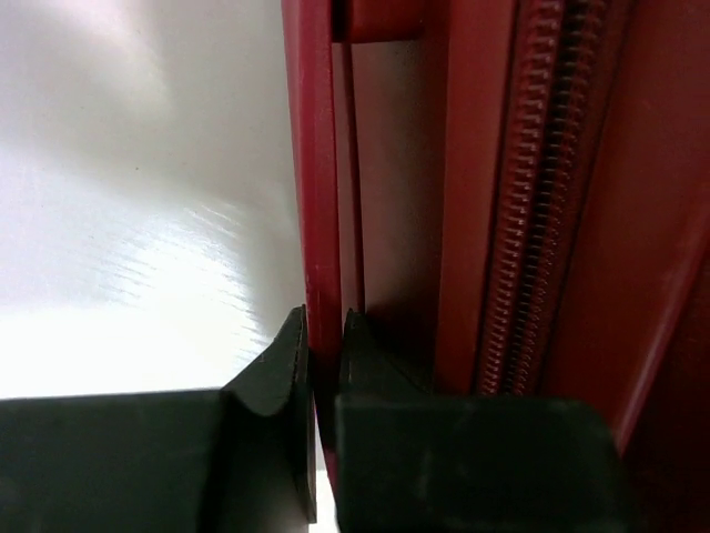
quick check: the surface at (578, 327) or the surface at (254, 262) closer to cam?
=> the surface at (578, 327)
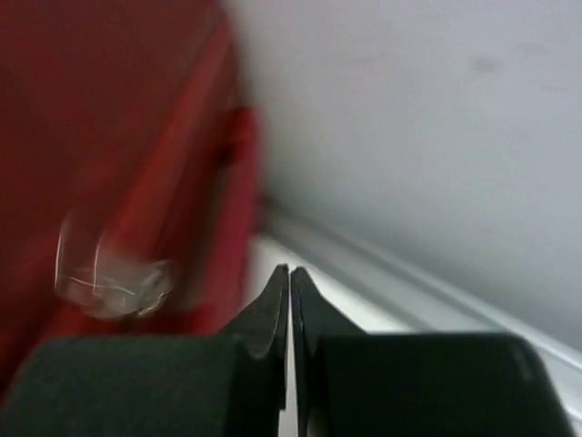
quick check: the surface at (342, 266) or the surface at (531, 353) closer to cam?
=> the surface at (531, 353)
